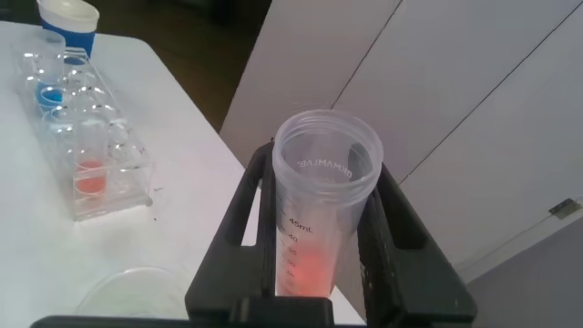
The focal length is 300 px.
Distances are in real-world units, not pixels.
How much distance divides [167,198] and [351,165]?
0.335 meters

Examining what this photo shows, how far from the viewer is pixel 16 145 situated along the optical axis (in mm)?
352

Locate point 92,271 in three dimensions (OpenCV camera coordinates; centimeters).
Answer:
(-19.8, 10.4, 29.5)

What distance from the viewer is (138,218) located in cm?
35.4

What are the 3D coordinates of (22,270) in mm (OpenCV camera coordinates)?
(-246, 95, 270)

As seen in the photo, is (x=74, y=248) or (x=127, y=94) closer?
(x=74, y=248)

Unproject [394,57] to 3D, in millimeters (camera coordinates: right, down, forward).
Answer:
(354, -367, 989)

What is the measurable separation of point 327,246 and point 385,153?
1.038 meters

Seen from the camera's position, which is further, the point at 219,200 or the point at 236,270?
the point at 219,200

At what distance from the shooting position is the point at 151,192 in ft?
1.267

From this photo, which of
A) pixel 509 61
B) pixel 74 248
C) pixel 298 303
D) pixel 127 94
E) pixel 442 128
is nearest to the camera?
pixel 298 303

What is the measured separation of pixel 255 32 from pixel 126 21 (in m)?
1.337

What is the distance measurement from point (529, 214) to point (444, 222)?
229mm

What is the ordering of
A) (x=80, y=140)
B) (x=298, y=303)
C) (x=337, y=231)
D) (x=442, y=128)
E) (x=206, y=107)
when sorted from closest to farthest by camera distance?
(x=298, y=303) → (x=337, y=231) → (x=80, y=140) → (x=442, y=128) → (x=206, y=107)

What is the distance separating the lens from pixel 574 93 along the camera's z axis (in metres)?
0.634

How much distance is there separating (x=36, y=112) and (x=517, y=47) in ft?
3.453

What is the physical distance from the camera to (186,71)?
2086 mm

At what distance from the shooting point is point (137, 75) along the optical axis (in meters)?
0.550

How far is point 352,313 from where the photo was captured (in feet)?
1.276

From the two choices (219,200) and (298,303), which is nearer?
(298,303)

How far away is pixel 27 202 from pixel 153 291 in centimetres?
19.7

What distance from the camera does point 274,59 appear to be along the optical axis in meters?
1.200

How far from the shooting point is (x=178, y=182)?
417 millimetres
